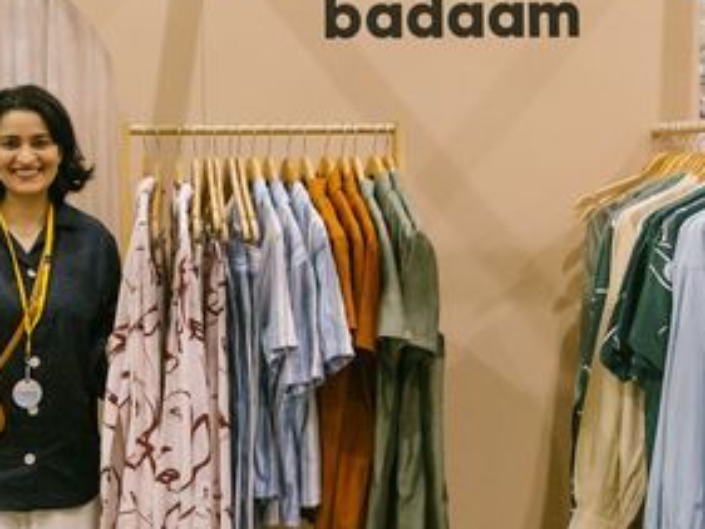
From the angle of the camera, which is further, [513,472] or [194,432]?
[513,472]

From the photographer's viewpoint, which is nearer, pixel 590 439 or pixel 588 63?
pixel 590 439

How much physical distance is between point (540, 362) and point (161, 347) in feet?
4.21

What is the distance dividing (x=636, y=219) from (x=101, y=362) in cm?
127

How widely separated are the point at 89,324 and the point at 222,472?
0.49m

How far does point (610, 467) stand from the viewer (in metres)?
3.14

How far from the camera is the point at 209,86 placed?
3.66 meters

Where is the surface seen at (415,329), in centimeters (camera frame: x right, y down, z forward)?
(13, 14, 287)

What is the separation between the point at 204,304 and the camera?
2.87 meters

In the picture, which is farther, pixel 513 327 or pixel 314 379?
pixel 513 327

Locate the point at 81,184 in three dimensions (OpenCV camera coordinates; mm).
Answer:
(-649, -193, 3156)

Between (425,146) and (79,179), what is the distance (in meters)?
1.05

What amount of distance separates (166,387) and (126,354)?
11cm

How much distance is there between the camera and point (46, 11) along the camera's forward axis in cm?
362

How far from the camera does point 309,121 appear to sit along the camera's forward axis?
371 centimetres

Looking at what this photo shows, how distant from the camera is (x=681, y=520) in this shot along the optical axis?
264 centimetres

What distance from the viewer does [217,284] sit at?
2.86 meters

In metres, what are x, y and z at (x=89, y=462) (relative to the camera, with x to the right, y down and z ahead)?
(-0.60, 0.45, 3.00)

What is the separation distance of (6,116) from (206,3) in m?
0.84

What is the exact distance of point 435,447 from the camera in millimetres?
2966

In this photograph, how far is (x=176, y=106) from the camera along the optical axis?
3653 mm
